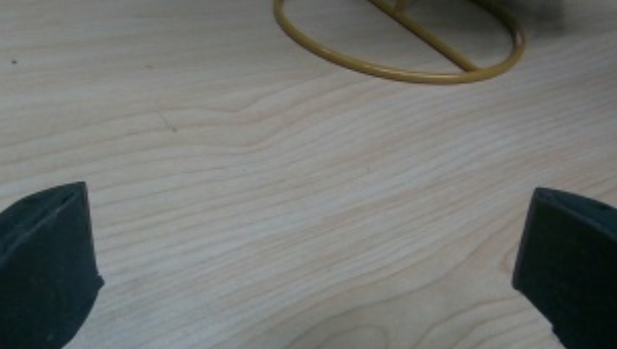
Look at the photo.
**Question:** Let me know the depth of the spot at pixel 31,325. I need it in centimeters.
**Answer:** 6 cm

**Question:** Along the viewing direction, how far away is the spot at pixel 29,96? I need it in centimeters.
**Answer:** 20 cm

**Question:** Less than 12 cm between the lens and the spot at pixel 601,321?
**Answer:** yep

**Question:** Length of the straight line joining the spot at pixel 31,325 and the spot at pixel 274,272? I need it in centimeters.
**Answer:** 9 cm

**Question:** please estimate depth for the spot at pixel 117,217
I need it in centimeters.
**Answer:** 15 cm

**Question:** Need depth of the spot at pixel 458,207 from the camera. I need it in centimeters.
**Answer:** 18 cm

